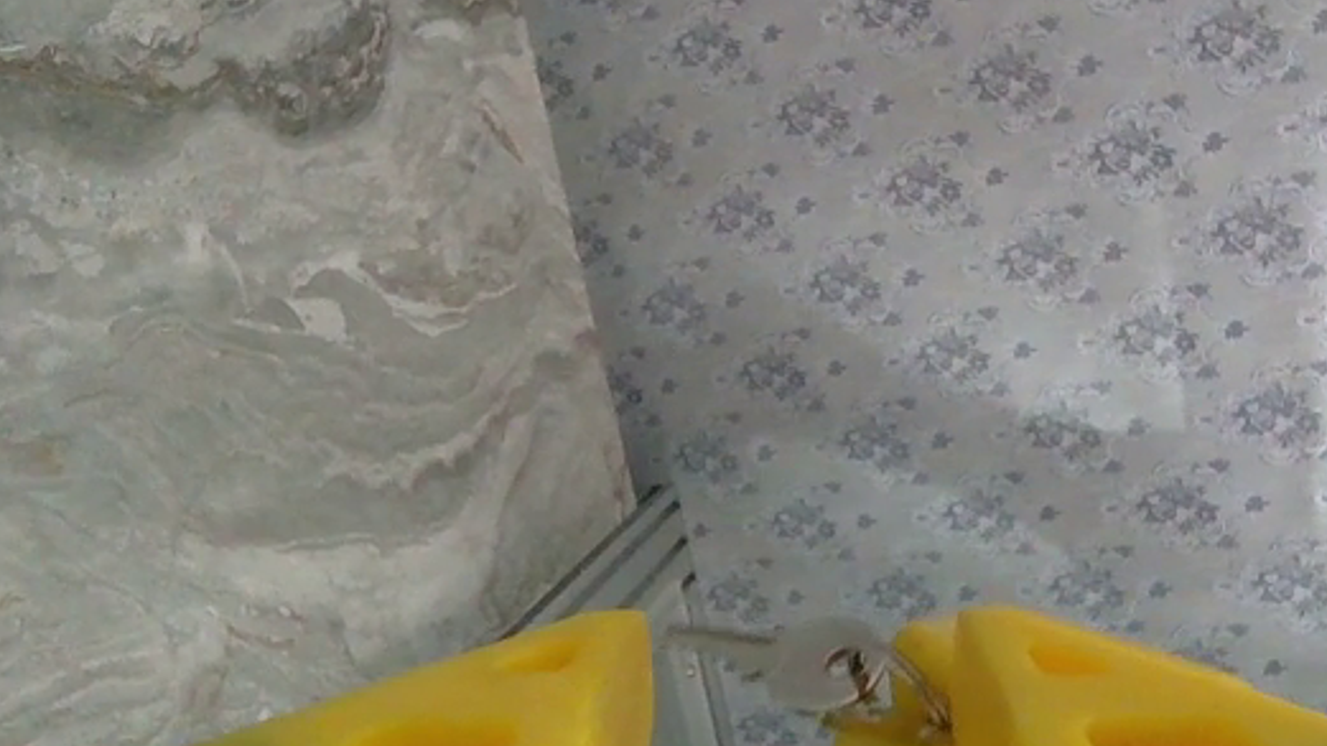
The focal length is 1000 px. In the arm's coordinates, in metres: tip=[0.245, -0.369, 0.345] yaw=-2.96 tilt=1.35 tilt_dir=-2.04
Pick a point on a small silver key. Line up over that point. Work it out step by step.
Small silver key: pixel (813, 663)
Where the gripper would land: left of the image
Error right in the image ≈ 0.015 m
Error up in the image ≈ 0.001 m
Image right, in the arm's axes = (cos(yaw), sin(yaw)) = (cos(-2.96), sin(-2.96)) = (-0.984, -0.181)
Image up, in the arm's axes = (-sin(yaw), cos(yaw)) = (0.181, -0.984)
Move = error right × image right + error up × image up = 0.015 × (-0.984, -0.181) + 0.001 × (0.181, -0.984) = (-0.015, -0.004) m
Goal = tip + move = (0.245, -0.369) + (-0.015, -0.004) = (0.230, -0.373) m
Distance to move = √((-0.015)² + (-0.004)²) = 0.016 m
Already lined up (within 0.02 m)? 0.016 < 0.02, so yes
